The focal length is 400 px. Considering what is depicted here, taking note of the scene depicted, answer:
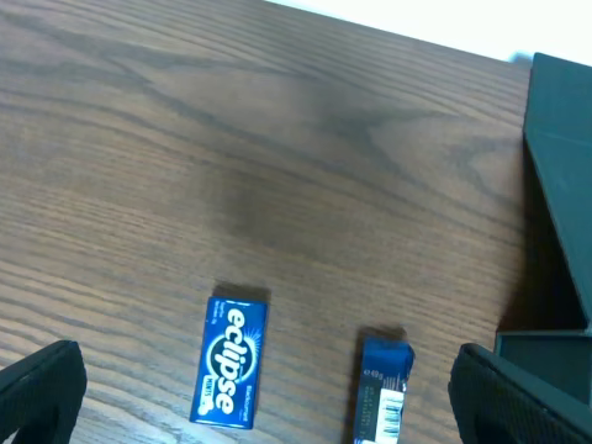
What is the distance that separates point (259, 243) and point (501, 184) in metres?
0.194

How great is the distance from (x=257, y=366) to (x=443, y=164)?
20.7cm

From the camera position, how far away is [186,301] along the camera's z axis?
0.902 ft

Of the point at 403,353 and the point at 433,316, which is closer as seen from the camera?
the point at 403,353

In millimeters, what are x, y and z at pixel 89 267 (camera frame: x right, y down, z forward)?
(-147, 32, 274)

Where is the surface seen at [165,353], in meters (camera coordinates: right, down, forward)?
(-0.088, 0.089, 0.265)

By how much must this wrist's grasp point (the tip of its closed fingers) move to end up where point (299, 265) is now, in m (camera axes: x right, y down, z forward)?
(0.010, -0.002, 0.195)

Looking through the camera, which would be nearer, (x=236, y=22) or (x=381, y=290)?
(x=381, y=290)

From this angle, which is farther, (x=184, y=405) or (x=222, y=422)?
(x=184, y=405)

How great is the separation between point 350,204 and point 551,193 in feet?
0.448

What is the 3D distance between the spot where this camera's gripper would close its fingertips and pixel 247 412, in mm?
168

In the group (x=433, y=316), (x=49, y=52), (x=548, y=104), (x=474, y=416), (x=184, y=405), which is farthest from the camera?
(x=548, y=104)

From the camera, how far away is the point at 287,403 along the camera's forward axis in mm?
265

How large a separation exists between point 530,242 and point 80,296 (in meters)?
0.331

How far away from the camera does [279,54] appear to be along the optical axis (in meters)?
0.334

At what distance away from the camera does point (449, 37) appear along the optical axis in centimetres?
35.4

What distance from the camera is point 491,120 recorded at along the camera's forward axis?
0.337 meters

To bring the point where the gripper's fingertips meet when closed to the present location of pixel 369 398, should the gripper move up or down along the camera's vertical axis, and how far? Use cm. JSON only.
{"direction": "down", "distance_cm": 7.5}

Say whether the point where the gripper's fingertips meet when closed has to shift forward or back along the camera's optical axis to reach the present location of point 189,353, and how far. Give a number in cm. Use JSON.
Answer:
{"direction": "forward", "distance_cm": 17.2}

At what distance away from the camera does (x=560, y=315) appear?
300 mm

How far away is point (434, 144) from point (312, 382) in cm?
20.4

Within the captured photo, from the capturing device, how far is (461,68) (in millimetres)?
347

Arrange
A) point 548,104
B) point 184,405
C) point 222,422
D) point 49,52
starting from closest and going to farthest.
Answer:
point 222,422, point 184,405, point 49,52, point 548,104

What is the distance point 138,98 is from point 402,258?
23.9 cm

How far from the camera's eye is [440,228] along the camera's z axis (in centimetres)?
30.8

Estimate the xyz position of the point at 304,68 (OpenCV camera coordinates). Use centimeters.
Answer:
(0.6, -12.7, 33.3)

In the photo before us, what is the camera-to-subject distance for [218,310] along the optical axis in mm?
255
